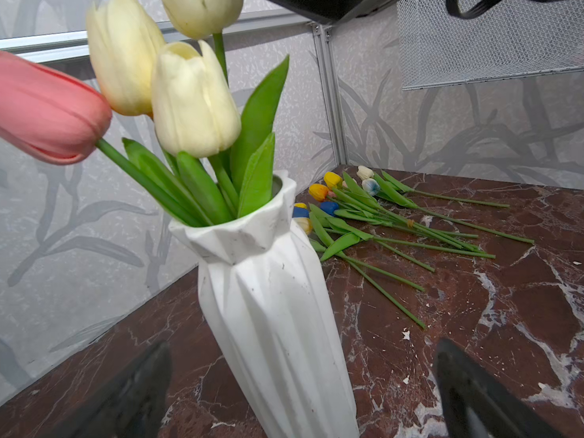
> Seen from the camera, does reaching the pink artificial tulip at 44,111 from its left put the hand between the cream tulip at 197,117 and the pink artificial tulip at 44,111?
No
> To have a horizontal scan of the image reach the cream tulip at 197,117 only after the pink artificial tulip at 44,111, should it begin at the left or right edge?
Left
> In a NumPy image array indexed as img[row, col] with row 0 at the top, is the row index of the cream tulip at 197,117 larger than that of the white faceted vase?
No
